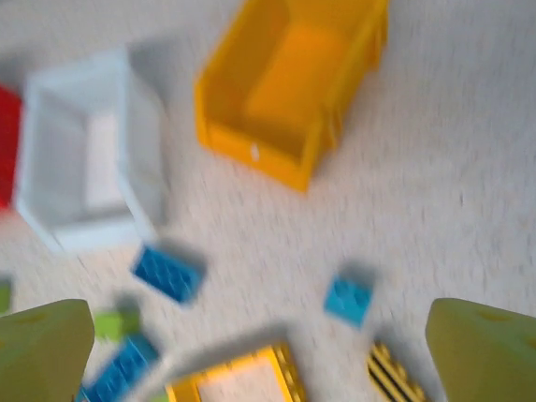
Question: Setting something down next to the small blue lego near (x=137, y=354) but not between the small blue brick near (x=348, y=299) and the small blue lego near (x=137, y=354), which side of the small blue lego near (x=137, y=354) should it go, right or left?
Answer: left

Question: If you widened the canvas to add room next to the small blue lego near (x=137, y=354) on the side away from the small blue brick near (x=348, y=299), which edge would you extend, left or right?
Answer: left

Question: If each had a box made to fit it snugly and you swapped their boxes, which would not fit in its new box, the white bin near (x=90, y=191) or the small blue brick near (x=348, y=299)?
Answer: the white bin

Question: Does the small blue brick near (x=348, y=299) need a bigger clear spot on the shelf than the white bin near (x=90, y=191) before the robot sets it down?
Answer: no

